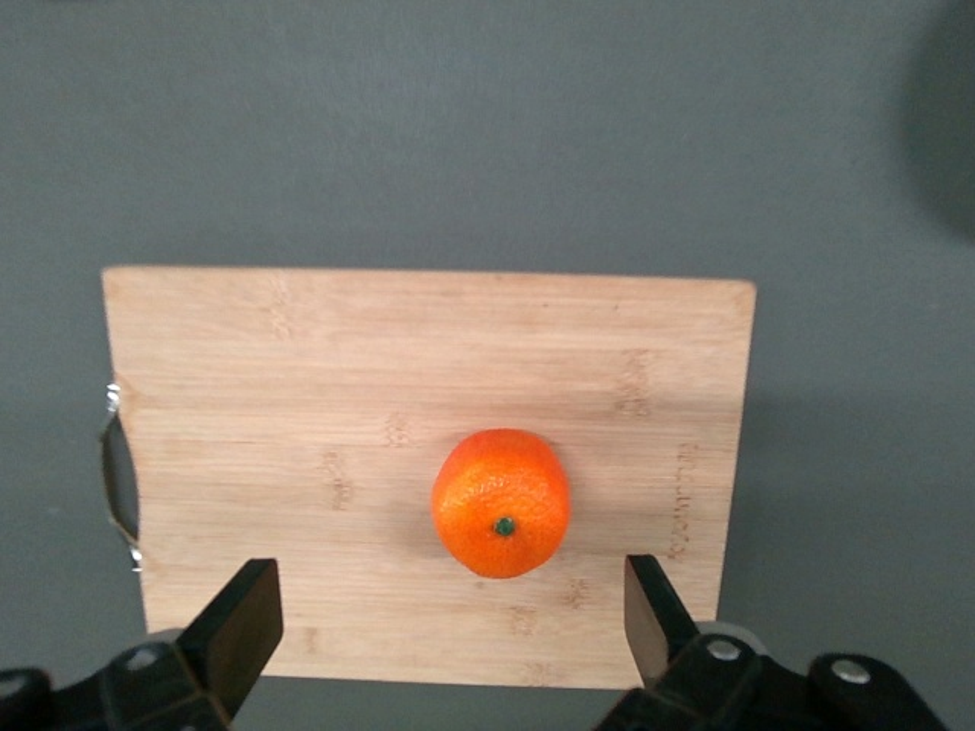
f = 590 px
How wide is the wooden cutting board from the gripper's point of view?
Just about 0.326 metres.

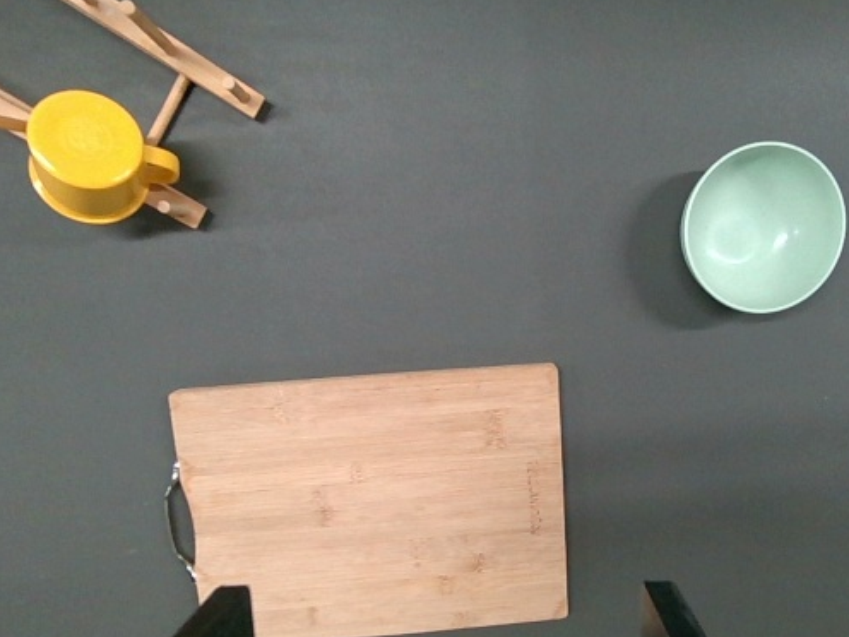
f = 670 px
How wide is the green bowl from the gripper's point of view?
Just about 0.128 metres.

